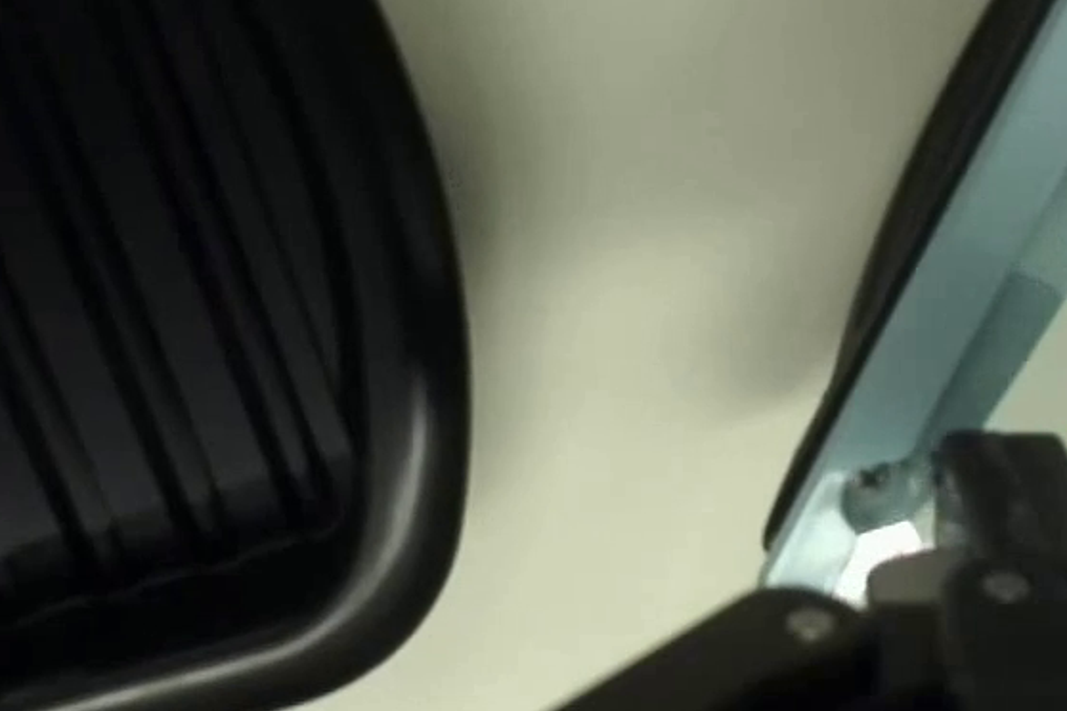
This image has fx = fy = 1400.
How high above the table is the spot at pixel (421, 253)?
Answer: 3cm
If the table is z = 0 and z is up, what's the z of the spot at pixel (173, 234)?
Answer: 0cm
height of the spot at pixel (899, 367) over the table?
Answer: 5cm
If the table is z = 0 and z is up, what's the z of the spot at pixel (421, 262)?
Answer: 3cm
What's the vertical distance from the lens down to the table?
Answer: 21cm
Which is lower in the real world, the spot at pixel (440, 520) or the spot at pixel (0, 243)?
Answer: The spot at pixel (0, 243)
